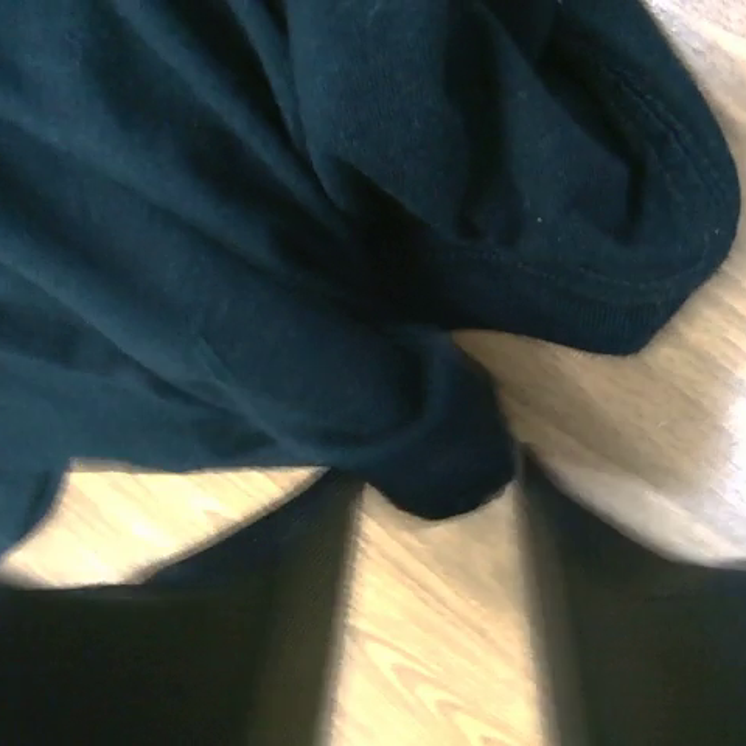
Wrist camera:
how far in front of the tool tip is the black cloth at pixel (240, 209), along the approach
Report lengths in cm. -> 3.1 cm
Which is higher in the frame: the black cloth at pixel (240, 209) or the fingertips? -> The black cloth at pixel (240, 209)
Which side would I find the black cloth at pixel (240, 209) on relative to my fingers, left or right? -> Left
